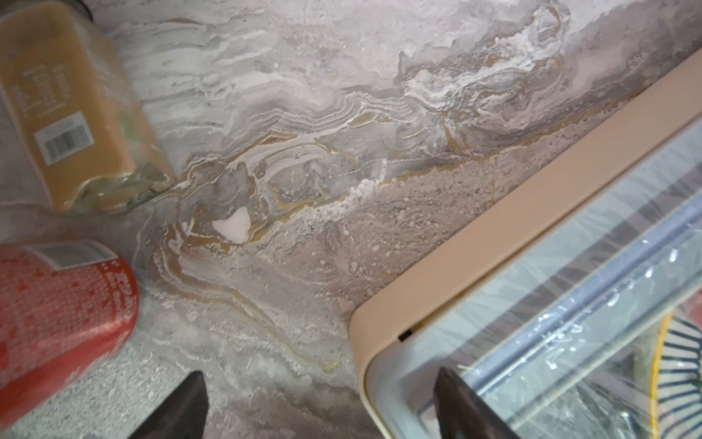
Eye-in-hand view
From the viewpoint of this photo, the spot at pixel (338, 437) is one hundred seventy-one millimetres away.
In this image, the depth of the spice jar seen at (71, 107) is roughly one hundred fourteen millimetres.
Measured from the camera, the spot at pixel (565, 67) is one hundred eighty-two millimetres away.
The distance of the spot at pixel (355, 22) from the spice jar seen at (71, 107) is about one hundred forty-seven millimetres.
